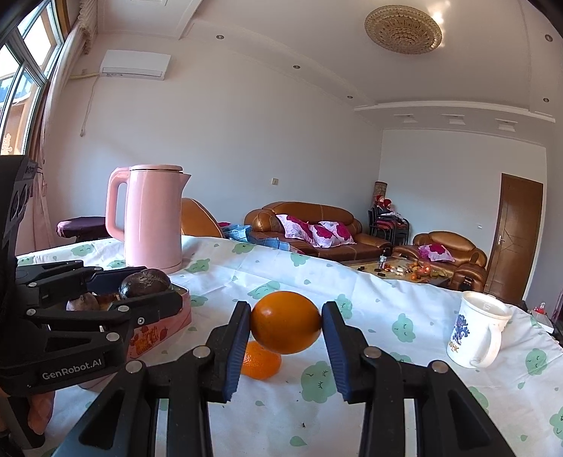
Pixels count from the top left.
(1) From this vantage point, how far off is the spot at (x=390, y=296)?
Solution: 0.38 meters
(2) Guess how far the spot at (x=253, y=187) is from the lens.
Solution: 2.93 meters
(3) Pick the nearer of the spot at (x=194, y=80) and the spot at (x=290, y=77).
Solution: the spot at (x=194, y=80)
